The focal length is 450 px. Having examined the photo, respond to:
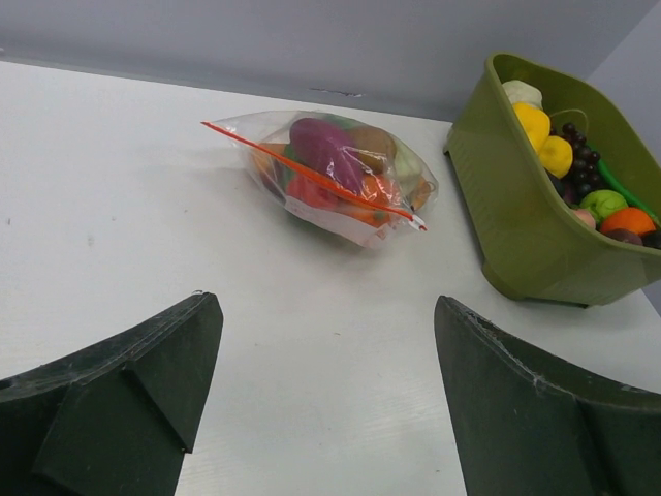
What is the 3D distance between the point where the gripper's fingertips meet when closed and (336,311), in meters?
0.36

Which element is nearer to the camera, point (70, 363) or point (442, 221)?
point (70, 363)

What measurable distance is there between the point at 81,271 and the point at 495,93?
1.852 feet

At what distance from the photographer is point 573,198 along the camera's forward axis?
71.4 cm

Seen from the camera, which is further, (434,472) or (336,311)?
(336,311)

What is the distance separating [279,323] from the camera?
0.47 metres

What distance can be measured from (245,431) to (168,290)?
0.16m

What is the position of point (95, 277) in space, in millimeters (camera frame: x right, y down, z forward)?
(-226, 28, 433)

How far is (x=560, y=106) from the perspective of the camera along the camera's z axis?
78.4cm

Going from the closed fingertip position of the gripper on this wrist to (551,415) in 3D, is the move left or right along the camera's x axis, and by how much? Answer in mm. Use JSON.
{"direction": "right", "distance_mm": 35}

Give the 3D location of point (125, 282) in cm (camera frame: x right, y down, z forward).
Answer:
(-20.1, 3.4, 44.1)

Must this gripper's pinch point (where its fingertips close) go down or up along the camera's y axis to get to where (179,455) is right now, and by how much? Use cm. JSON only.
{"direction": "down", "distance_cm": 3.7}

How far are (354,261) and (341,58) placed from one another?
356 millimetres

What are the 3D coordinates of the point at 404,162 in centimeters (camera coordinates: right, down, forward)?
(8.9, -10.2, 53.7)

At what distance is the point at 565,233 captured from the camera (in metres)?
0.50

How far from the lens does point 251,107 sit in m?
0.66

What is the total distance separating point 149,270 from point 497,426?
0.43 metres

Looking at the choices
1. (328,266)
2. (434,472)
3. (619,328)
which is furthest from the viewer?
(619,328)

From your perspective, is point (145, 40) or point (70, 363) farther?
point (145, 40)

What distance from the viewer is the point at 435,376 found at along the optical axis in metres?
0.50

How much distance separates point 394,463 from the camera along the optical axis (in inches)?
16.91

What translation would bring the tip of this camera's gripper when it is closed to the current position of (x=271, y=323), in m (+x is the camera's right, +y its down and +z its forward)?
(-0.060, 0.061, 0.321)

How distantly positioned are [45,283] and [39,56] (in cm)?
34.5

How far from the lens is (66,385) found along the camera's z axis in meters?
0.07

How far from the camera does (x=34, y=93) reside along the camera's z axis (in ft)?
1.75

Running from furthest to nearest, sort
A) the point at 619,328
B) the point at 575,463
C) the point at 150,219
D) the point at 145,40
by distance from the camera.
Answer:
the point at 619,328, the point at 145,40, the point at 150,219, the point at 575,463

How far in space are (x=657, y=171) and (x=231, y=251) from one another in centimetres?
65.5
